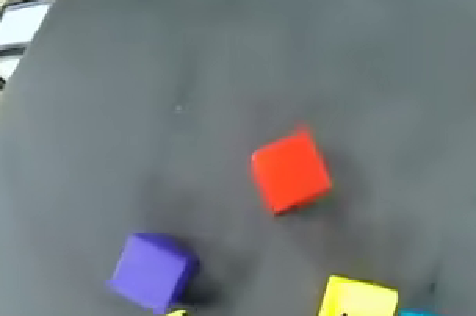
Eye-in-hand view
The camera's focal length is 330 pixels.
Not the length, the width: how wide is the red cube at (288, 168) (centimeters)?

The span of the red cube at (288, 168) from edge to edge is 3.3 cm.

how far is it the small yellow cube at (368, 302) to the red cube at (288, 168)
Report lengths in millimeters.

The 3D distance between the small yellow cube at (368, 302) and the red cube at (288, 168) comes to 76 mm.

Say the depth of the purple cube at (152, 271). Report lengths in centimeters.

The purple cube at (152, 271) sits 14.4 cm from the camera.

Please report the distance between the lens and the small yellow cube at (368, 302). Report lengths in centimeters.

The distance between the lens and the small yellow cube at (368, 302) is 15.1 cm.

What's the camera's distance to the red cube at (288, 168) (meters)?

The red cube at (288, 168) appears at a camera distance of 0.156 m.

